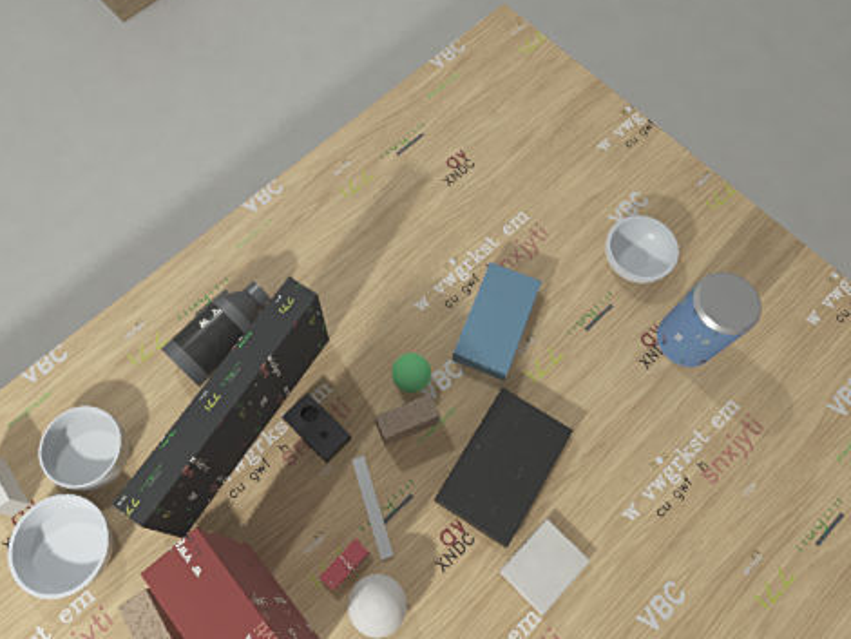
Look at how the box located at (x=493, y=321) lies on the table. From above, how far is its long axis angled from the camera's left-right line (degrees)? 68 deg
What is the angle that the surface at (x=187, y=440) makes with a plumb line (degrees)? 90 deg
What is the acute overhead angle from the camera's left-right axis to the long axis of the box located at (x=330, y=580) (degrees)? 47 deg
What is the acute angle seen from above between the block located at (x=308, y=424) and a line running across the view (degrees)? 43 deg
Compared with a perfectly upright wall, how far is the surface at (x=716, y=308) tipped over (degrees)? 89 deg
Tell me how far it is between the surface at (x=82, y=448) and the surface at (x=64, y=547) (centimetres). 10 cm
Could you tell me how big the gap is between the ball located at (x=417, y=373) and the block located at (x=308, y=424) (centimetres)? 7 cm
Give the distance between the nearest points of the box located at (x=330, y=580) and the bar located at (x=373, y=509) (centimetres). 1 cm
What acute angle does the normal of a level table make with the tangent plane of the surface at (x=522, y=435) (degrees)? 90 deg
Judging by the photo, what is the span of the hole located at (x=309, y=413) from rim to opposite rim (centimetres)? 2 cm
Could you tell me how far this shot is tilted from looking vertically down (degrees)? 20 deg
